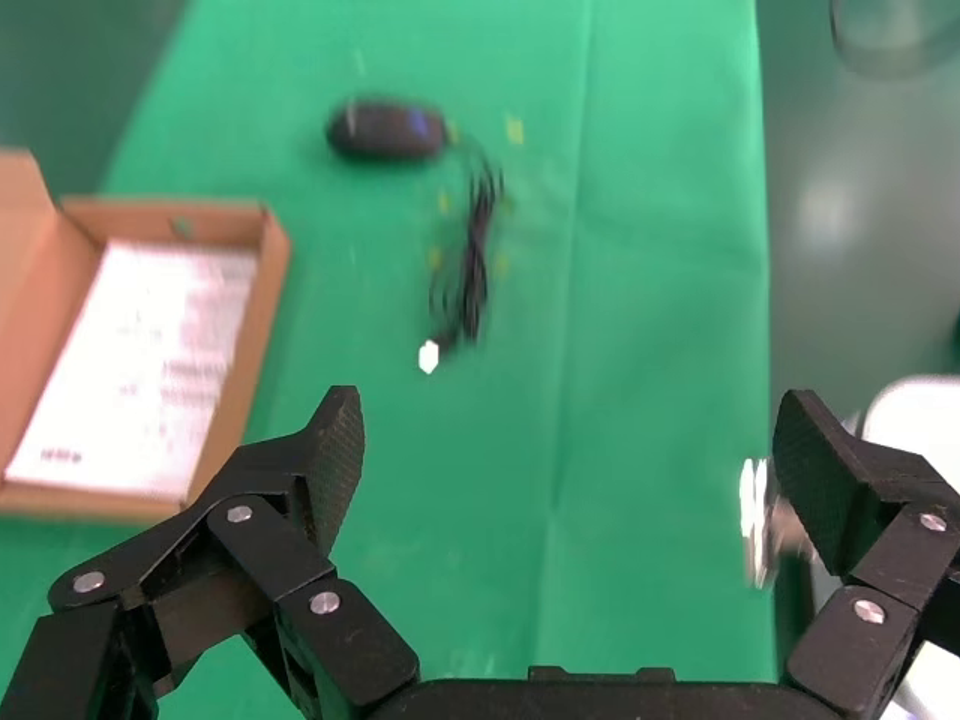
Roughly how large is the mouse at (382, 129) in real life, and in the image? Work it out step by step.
Actual span ≈ 10.6 cm
Edge pixels: (327, 129), (446, 129)
Span in the image = 446 − 327 = 119 px
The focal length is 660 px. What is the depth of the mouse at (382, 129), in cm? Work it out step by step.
Distance from the camera = focal length × actual span ÷ span in the image = 660 × 10.6 ÷ 119 = 58.8 cm
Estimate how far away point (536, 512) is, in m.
0.448
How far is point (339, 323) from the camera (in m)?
0.517
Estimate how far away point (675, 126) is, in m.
0.598
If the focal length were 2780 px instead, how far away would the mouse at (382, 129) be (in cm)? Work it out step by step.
Distance from the camera = focal length × actual span ÷ span in the image = 2780 × 10.6 ÷ 119 = 247.6 cm
